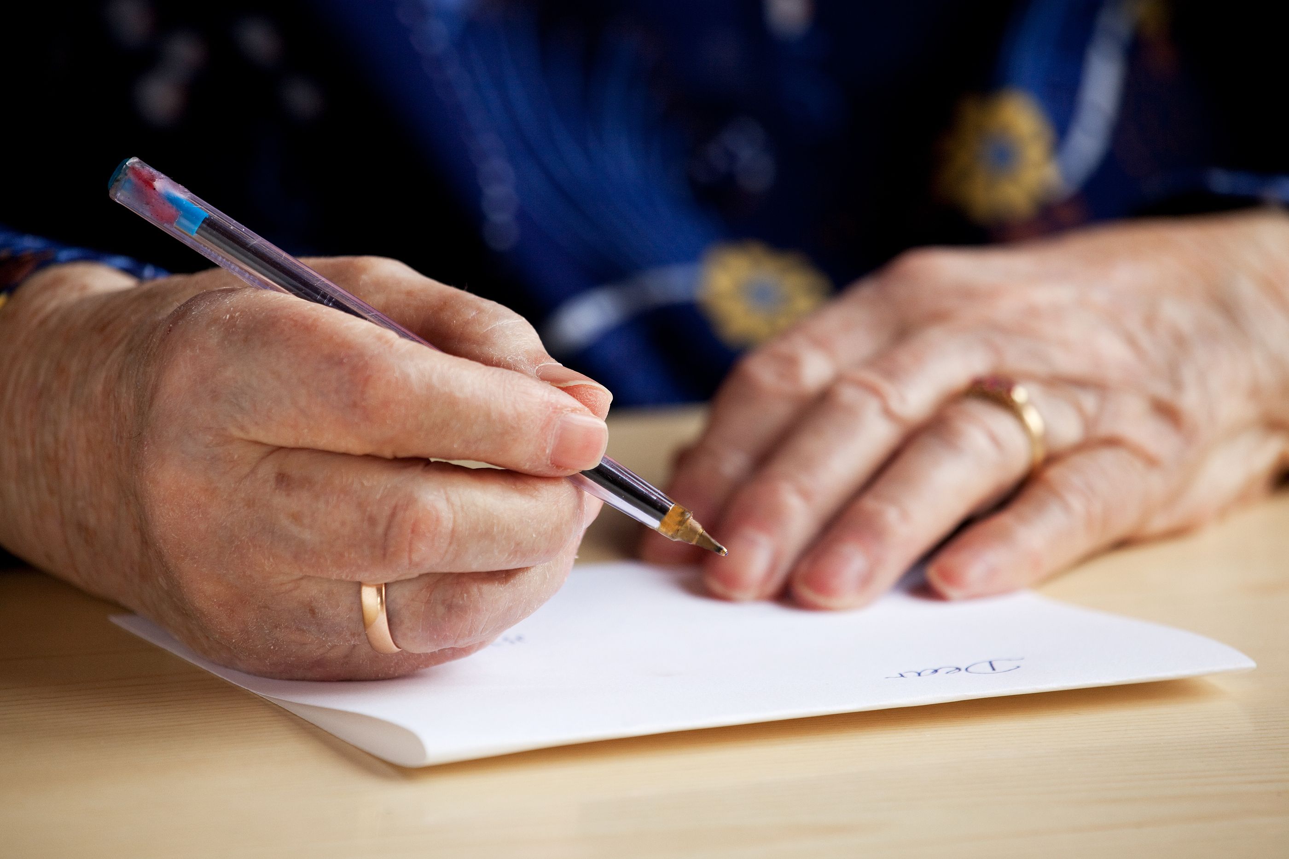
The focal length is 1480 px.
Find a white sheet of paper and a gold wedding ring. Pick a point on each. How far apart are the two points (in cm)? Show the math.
White sheet of paper: at (723, 663), depth ≈ 27.2 cm
Gold wedding ring: at (1017, 407), depth ≈ 35.3 cm
Gap across the image ≈ 8.9 cm
Depth gap = 35.3 - 27.2 = 8.1 cm
Distance = √(gap across the image² + depth gap²) = √(8.9² + 8.1²) = 12.0 cm
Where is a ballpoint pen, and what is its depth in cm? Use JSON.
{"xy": [325, 292], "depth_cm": 25.0}
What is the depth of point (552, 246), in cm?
47.1
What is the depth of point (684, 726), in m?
0.24
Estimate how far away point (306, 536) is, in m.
0.24
